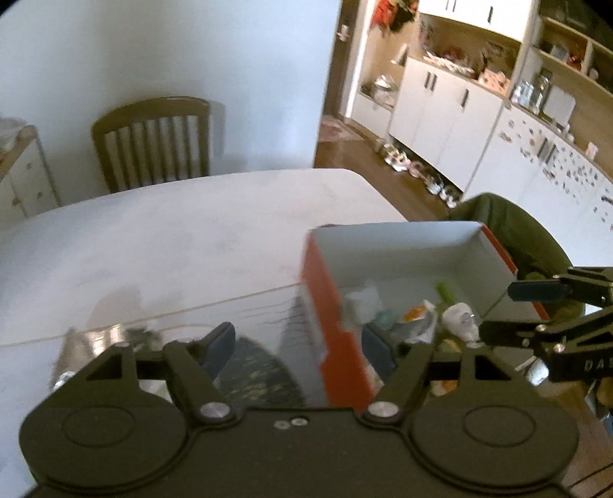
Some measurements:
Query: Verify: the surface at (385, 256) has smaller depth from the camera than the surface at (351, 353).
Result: Nope
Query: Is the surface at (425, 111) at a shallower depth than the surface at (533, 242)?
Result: Nope
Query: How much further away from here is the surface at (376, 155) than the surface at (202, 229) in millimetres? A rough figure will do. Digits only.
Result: 1958
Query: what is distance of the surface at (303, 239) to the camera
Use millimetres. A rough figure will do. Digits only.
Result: 436
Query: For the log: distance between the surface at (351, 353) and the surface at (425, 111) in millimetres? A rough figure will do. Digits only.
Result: 2302
